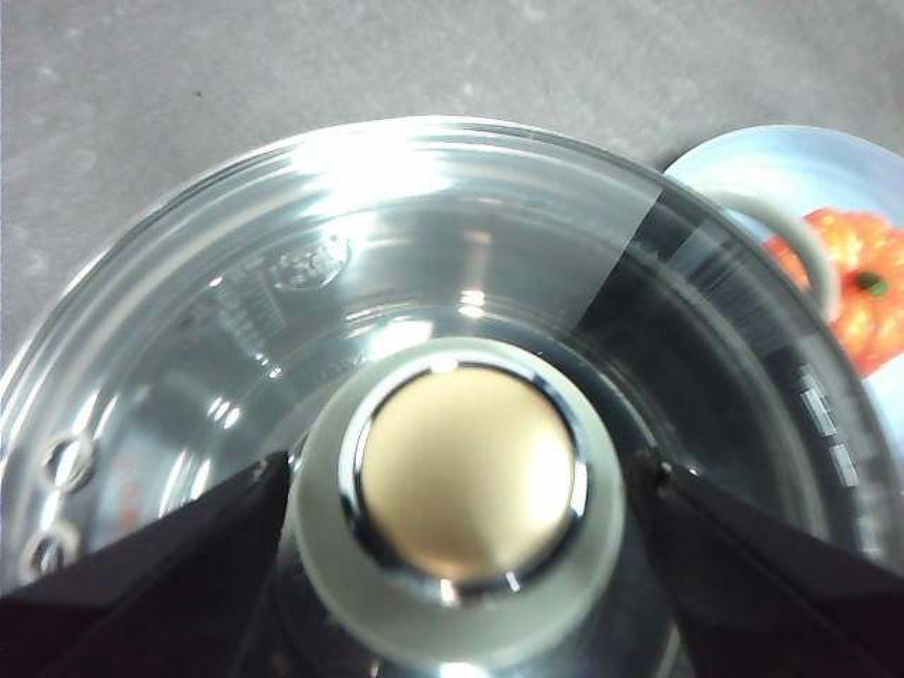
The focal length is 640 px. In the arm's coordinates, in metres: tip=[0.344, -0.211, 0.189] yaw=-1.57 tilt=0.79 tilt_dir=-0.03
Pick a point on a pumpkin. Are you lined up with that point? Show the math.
Pumpkin: pixel (865, 246)
Where the gripper would land if lowered straight down: (462, 469)
Gap right in the image: about 0.188 m
Gap up in the image: about 0.130 m
Image right, in the arm's axes = (cos(yaw), sin(yaw)) = (cos(-1.57), sin(-1.57)) = (0.001, -1.000)
Image up, in the arm's axes = (-sin(yaw), cos(yaw)) = (1.000, 0.001)
Move = gap right * image right + gap up * image up = 0.188 * (0.001, -1.000) + 0.130 * (1.000, 0.001) = (0.130, -0.188) m
Goal = tip + move = (0.344, -0.211) + (0.130, -0.188) = (0.474, -0.399) m
Distance to move = sqrt(0.130^2 + (-0.188)^2) = 0.229 m
Lined up (within 0.02 m)? 0.229 >= 0.02, so no
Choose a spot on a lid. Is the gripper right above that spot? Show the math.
Lid: pixel (302, 271)
Where the gripper would land if lowered straight down: (462, 469)
Gap right in the image: about -0.051 m
Gap up in the image: about 0.078 m
Image right, in the arm's axes = (cos(yaw), sin(yaw)) = (cos(-1.57), sin(-1.57)) = (0.001, -1.000)
Image up, in the arm's axes = (-sin(yaw), cos(yaw)) = (1.000, 0.001)
Move = gap right * image right + gap up * image up = -0.051 * (0.001, -1.000) + 0.078 * (1.000, 0.001) = (0.078, 0.051) m
Goal = tip + move = (0.344, -0.211) + (0.078, 0.051) = (0.422, -0.160) m
Distance to move = sqrt(0.078^2 + 0.051^2) = 0.093 m
Lined up (within 0.02 m)? 0.093 >= 0.02, so no
